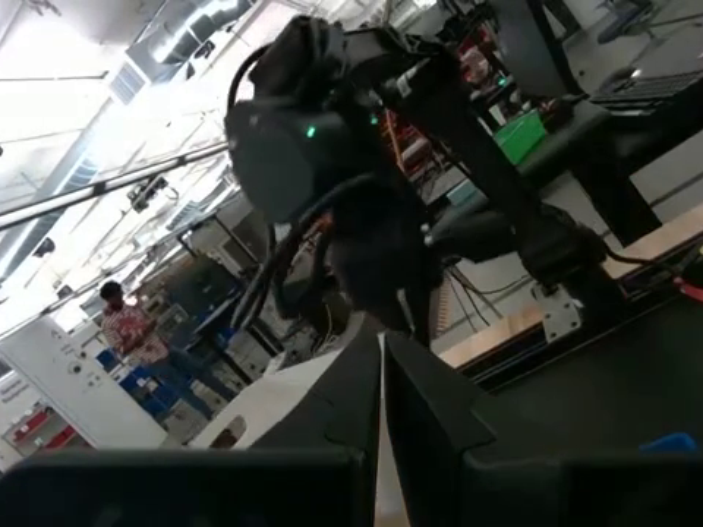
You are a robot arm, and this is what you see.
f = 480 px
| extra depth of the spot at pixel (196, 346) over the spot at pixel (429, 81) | 128.7 inches |
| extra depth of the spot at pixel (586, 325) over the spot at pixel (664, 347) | 3.9 inches |
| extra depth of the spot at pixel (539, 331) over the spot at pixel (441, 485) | 25.1 inches |
